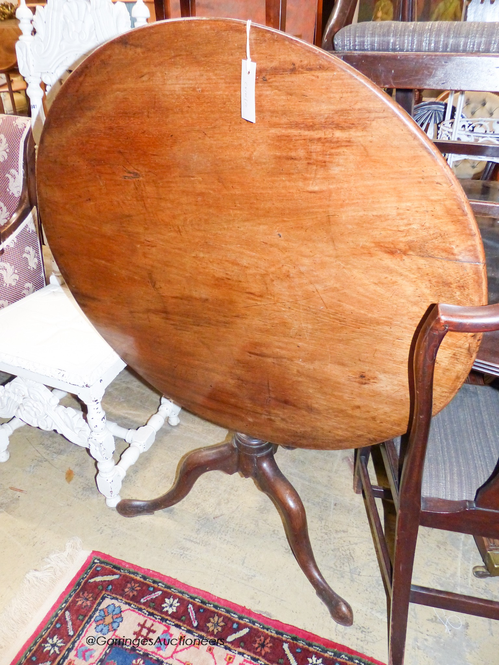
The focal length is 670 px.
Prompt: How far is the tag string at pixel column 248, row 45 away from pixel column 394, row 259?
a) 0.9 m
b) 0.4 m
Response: b) 0.4 m

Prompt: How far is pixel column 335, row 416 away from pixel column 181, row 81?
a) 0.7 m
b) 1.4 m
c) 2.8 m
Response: a) 0.7 m

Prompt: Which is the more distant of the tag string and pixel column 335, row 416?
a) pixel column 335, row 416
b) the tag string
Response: a) pixel column 335, row 416

